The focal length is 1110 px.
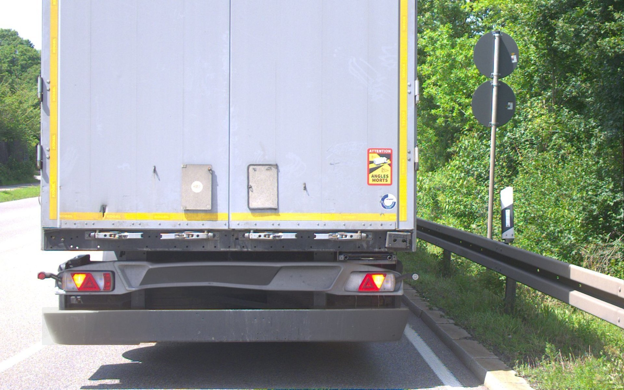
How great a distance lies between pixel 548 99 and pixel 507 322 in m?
11.8

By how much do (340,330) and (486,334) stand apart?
2.53m

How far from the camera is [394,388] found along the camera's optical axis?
7.81 m

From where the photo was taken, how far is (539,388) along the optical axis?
740 cm

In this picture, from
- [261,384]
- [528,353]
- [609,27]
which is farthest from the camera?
[609,27]

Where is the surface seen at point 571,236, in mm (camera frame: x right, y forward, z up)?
(3574, 15232, -618)

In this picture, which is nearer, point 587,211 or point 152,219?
point 152,219

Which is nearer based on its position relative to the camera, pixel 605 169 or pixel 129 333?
pixel 129 333

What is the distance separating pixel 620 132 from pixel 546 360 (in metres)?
8.63

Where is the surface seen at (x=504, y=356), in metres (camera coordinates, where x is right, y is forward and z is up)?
(1.54, 8.82, -1.30)

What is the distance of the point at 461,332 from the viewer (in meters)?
10.1

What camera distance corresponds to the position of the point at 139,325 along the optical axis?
761 centimetres

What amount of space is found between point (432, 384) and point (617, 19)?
305 inches

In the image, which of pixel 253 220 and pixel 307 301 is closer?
pixel 253 220

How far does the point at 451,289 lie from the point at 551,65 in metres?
8.72

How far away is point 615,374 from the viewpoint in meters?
7.69

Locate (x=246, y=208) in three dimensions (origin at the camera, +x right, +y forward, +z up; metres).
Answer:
(-0.44, 7.77, -0.12)

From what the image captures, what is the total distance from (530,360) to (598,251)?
6998mm

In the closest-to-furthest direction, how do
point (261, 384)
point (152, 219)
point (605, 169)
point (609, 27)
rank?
point (152, 219), point (261, 384), point (609, 27), point (605, 169)

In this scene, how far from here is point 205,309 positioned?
862 cm

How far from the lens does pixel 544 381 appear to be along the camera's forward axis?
25.0ft

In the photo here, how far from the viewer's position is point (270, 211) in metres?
7.74

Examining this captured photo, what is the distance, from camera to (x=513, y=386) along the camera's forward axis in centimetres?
752
